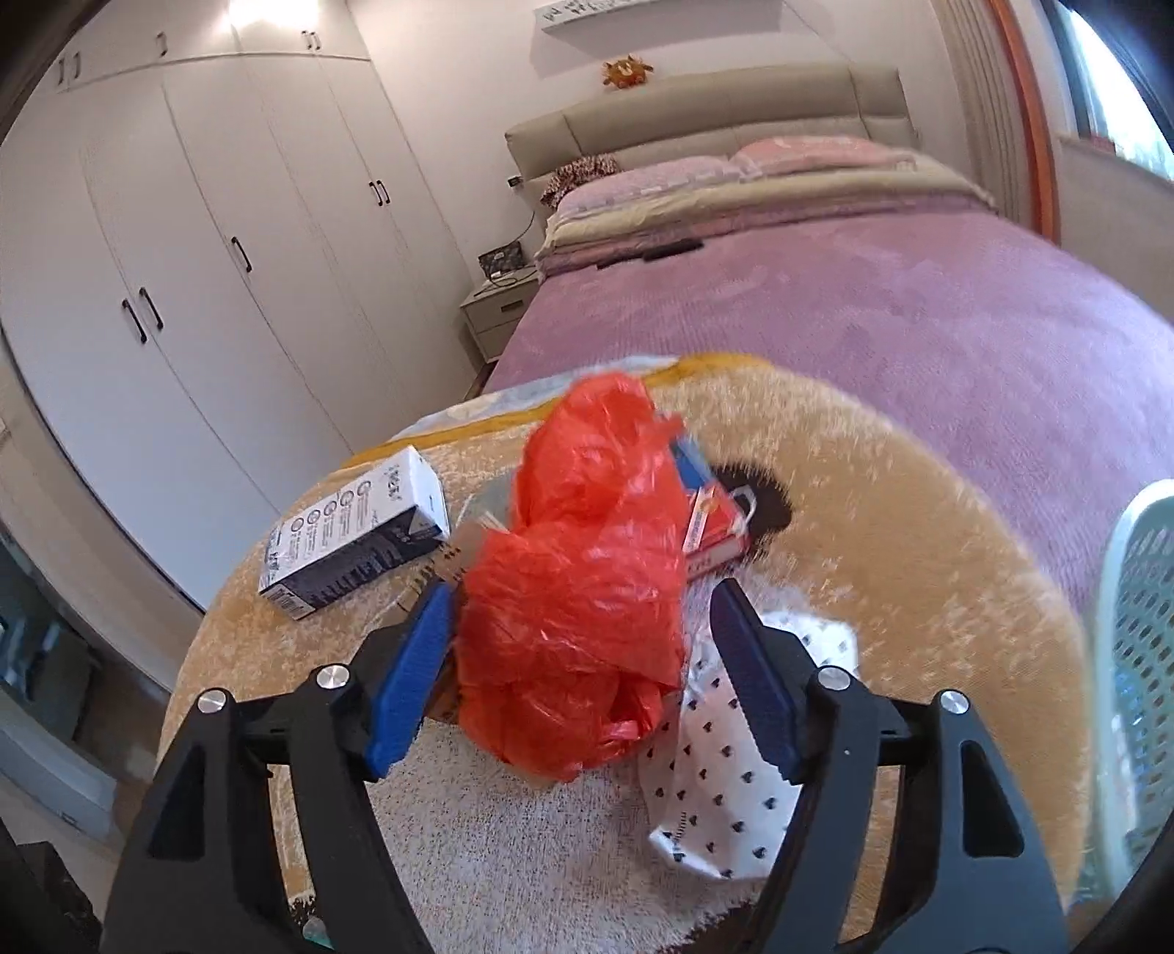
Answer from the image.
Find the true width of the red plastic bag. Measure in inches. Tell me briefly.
Close to 2.4 in.
